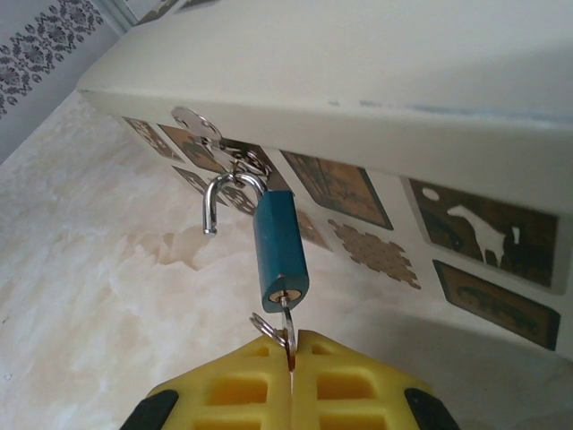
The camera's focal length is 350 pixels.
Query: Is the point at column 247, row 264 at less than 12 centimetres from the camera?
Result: no
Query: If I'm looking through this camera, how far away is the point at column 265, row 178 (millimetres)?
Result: 114 millimetres
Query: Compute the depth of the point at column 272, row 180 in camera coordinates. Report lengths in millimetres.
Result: 113 millimetres
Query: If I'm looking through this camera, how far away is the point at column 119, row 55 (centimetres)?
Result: 16.5 centimetres
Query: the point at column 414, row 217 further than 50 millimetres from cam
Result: yes
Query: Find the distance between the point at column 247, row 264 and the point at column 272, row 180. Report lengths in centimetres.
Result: 6.2 centimetres
